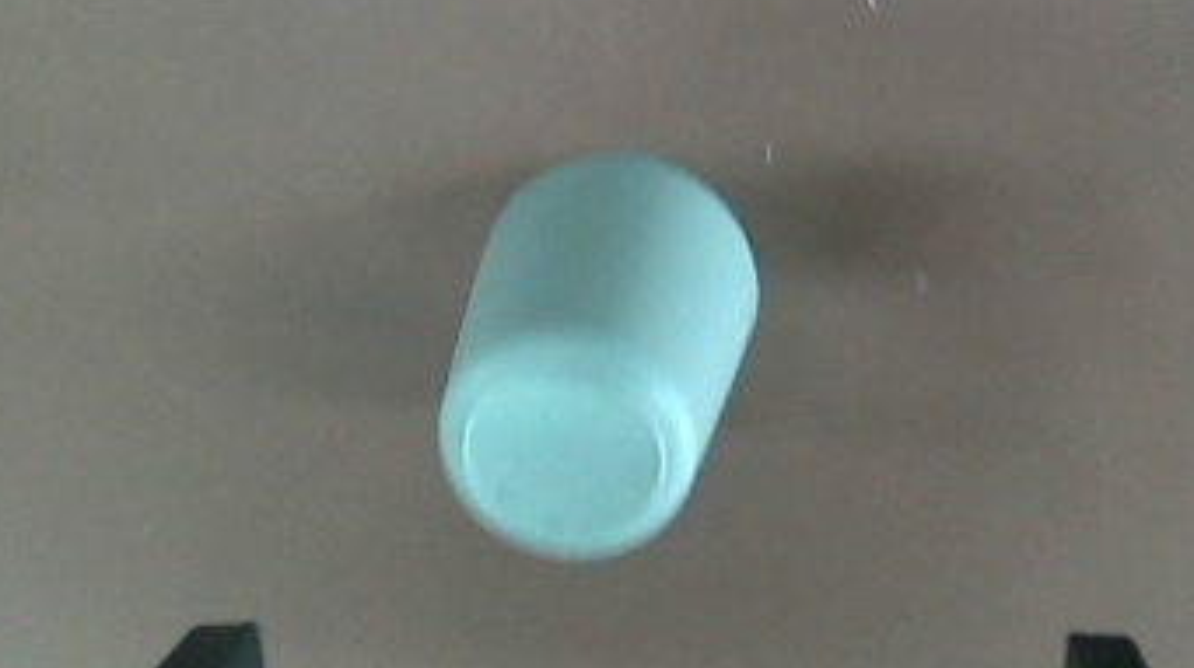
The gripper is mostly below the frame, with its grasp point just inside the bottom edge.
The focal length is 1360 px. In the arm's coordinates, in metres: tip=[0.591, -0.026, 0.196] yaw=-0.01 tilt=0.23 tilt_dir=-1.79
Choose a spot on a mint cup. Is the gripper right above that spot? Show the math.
Mint cup: pixel (614, 292)
Where the gripper would land: (754, 147)
Error right in the picture ≈ -0.028 m
Error up in the picture ≈ -0.014 m
Picture right, in the arm's axes = (cos(yaw), sin(yaw)) = (cos(-0.01), sin(-0.01)) = (1.000, -0.010)
Picture up, in the arm's axes = (-sin(yaw), cos(yaw)) = (0.010, 1.000)
Move = error right × picture right + error up × picture up = -0.028 × (1.000, -0.010) + (-0.014) × (0.010, 1.000) = (-0.028, -0.014) m
New position = tip + move = (0.591, -0.026) + (-0.028, -0.014) = (0.563, -0.040) m
Length of the move = √((-0.028)² + (-0.014)²) = 0.031 m
Lined up (within 0.02 m)? 0.031 ≥ 0.02, so no
